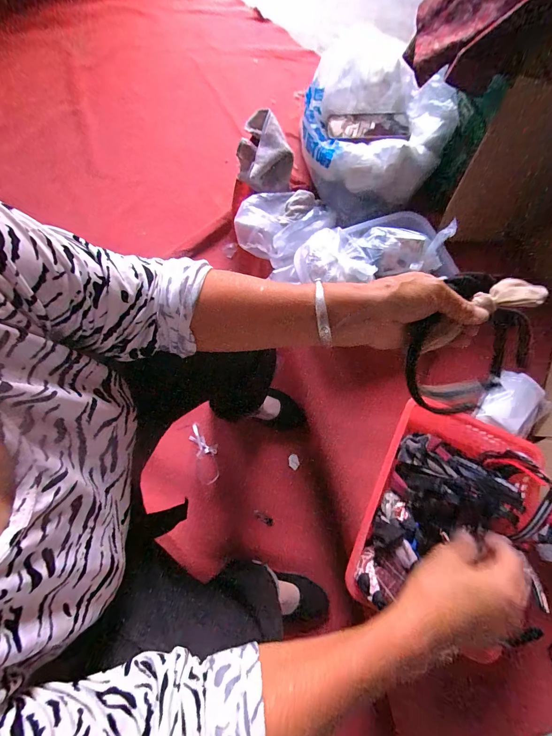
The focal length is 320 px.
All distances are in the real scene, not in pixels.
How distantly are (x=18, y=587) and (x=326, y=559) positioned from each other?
0.634 meters

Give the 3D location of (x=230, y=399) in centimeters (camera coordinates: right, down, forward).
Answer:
(-6.9, 4.7, 47.9)

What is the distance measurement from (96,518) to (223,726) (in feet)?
0.561

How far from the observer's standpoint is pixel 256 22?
1.196 meters

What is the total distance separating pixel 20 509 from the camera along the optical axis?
200 mm

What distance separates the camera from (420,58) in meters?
0.571

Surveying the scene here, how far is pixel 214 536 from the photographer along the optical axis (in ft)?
2.337

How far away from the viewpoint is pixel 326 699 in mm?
235

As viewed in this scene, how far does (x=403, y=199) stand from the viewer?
2.224ft

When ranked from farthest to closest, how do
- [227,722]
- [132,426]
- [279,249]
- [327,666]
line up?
1. [279,249]
2. [132,426]
3. [327,666]
4. [227,722]

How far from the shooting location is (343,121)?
705mm

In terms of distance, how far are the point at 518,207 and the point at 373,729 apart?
4.059 ft

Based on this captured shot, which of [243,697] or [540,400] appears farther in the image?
[540,400]

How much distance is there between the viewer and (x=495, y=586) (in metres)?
0.255

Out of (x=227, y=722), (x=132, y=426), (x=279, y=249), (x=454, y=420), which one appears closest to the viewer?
(x=227, y=722)

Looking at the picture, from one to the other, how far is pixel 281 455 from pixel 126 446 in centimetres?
49.0

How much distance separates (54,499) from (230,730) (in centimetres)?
19.7

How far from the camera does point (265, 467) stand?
75.6cm

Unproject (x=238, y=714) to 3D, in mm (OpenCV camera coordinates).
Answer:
(-26, 240, 221)

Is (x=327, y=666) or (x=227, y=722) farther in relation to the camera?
(x=327, y=666)

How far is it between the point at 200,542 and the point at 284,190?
788mm

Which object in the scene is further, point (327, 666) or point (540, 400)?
point (540, 400)

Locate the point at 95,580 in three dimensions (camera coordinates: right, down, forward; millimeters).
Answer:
(-146, 172, 258)
